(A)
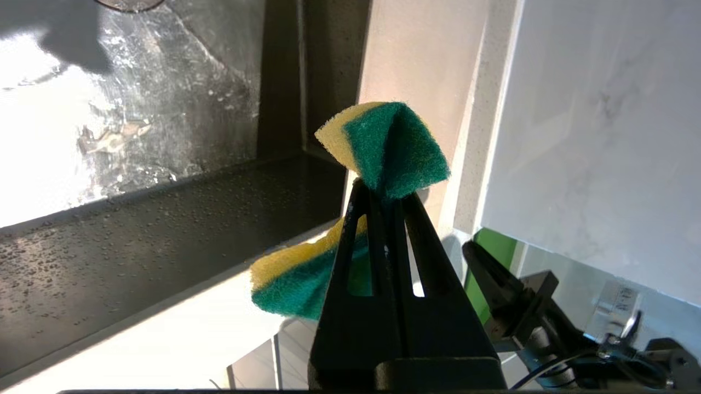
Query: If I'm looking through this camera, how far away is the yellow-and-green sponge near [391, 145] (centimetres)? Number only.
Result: 12.5
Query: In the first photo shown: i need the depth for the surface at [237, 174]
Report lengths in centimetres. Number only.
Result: 51.3
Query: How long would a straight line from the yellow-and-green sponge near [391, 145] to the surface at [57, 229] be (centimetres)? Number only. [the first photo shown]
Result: 41.1
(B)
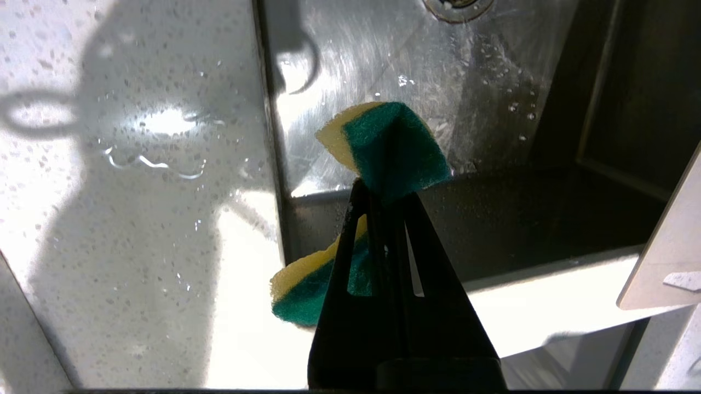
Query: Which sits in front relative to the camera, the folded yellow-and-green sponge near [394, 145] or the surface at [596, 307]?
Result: folded yellow-and-green sponge near [394, 145]
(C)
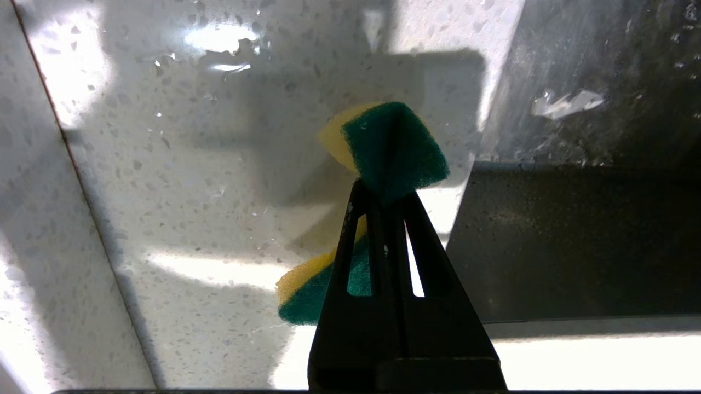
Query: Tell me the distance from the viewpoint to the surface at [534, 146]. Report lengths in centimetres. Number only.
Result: 39.7
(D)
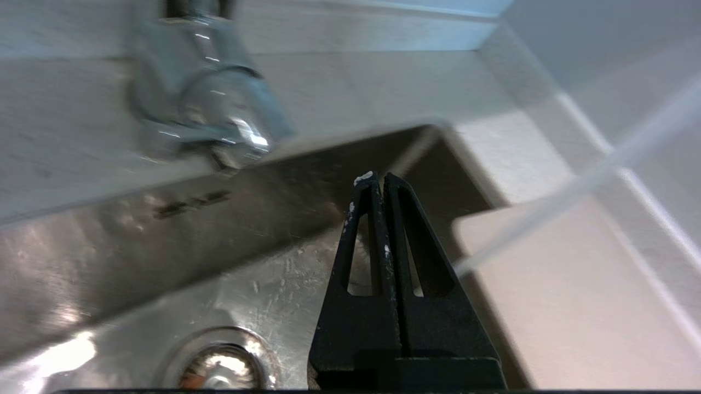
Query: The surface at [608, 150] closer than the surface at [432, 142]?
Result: No.
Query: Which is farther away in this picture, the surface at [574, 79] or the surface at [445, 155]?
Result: surface at [574, 79]
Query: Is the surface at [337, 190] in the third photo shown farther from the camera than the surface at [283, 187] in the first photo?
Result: No.
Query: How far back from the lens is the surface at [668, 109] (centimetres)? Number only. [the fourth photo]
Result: 44.7
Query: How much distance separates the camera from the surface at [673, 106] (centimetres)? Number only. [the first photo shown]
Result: 42.8
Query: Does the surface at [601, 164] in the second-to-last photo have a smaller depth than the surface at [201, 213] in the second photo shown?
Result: No.
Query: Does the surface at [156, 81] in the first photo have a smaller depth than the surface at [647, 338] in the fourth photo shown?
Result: No.
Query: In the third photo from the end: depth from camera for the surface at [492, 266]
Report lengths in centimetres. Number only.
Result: 35.3
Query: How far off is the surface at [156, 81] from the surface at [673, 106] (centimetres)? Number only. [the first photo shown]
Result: 62.1
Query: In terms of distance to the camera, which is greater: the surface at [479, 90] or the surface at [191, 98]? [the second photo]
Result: surface at [479, 90]
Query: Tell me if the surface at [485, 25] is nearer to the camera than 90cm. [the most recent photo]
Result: Yes.
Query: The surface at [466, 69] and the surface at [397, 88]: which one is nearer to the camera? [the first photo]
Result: surface at [397, 88]
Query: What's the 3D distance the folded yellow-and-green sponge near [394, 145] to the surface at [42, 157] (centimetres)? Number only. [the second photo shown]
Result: 19.1
